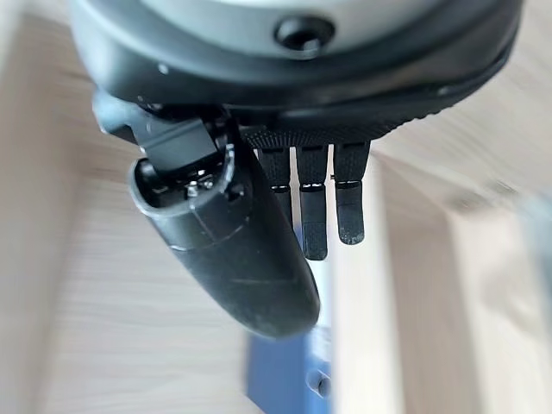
- The spot at [439, 59] is how far from the spot at [135, 127], in meters?
- Straight line: 0.061 meters.
- I want to know how far the spot at [279, 103] is from the camera. I need it in meters.
- I'd say 0.051 meters.
- Which object, the spot at [439, 59] or the spot at [217, 280], has more distance to the camera?
- The spot at [217, 280] is further away.
- What depth would a depth sensor at the camera report for the spot at [162, 43], in meters?
- The camera is 0.041 meters from the spot at [162, 43].
- What depth does the camera see the spot at [135, 127] at, in meters?
- The depth is 0.057 meters.
